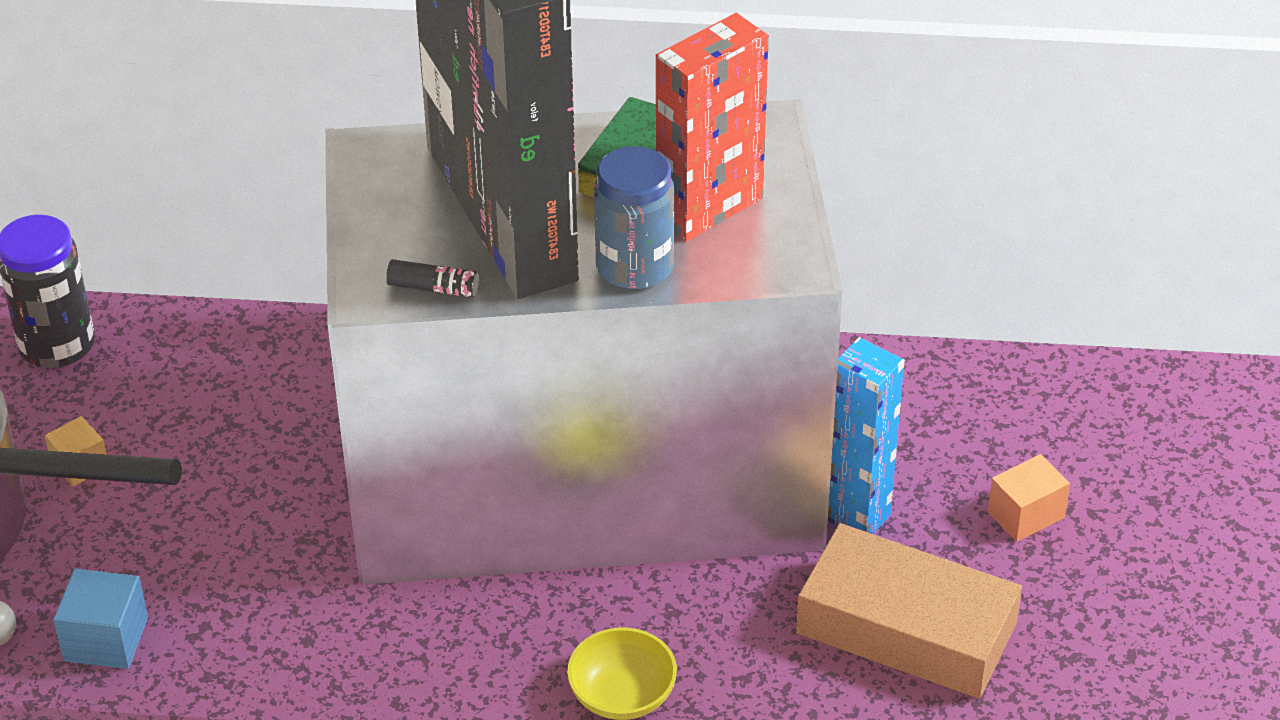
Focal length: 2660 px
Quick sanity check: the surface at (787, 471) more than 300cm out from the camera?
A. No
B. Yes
A

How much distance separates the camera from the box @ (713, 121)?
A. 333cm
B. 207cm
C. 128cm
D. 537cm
B

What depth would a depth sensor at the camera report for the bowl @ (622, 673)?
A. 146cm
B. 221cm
B

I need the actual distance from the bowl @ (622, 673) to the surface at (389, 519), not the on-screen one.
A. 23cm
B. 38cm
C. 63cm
A

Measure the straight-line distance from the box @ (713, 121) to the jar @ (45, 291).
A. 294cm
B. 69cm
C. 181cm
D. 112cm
B

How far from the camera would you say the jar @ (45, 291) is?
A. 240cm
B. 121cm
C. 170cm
A

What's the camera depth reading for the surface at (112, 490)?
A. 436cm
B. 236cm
B

